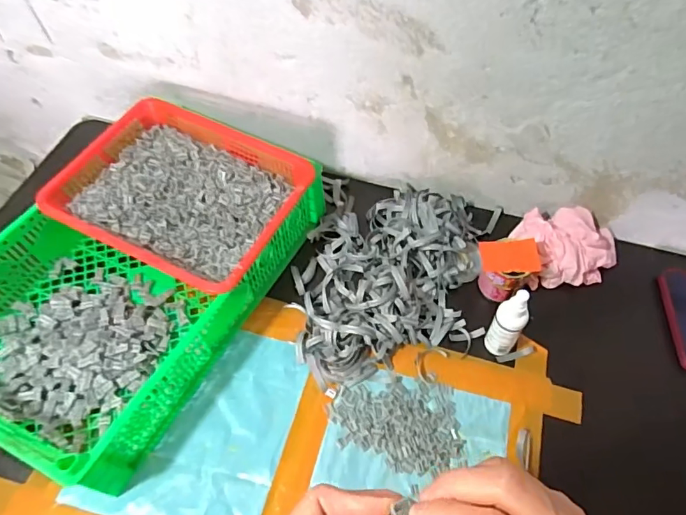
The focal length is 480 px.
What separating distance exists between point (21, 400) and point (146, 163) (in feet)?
1.118

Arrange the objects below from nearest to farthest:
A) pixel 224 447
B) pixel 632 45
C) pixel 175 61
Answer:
1. pixel 632 45
2. pixel 224 447
3. pixel 175 61

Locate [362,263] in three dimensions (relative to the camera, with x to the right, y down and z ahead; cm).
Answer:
(3.2, 0.9, 70.5)

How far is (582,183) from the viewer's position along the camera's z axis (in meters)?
0.676

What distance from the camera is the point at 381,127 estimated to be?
716 millimetres

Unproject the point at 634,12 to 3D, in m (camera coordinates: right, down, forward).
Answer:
(0.303, -0.254, 0.481)

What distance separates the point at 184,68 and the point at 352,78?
26.6 centimetres

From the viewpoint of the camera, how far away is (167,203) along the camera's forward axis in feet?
2.354

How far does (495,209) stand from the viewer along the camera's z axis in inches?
30.27

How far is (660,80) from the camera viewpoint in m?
0.520

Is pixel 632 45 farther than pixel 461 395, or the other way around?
pixel 461 395

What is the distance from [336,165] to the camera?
0.804 meters

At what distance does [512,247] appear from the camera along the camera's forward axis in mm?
643

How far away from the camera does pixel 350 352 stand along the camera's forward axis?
0.631 metres

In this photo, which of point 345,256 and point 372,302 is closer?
point 372,302

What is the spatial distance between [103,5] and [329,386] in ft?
1.992

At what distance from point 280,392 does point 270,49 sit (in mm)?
454

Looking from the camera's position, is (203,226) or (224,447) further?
(203,226)

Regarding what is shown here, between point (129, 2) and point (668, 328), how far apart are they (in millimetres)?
876

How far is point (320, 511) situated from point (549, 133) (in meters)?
0.559

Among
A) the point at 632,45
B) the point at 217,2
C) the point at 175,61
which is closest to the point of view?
the point at 632,45

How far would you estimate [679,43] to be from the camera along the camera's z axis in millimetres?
486

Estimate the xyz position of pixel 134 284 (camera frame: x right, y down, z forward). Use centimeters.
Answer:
(-28.1, 3.9, 70.1)
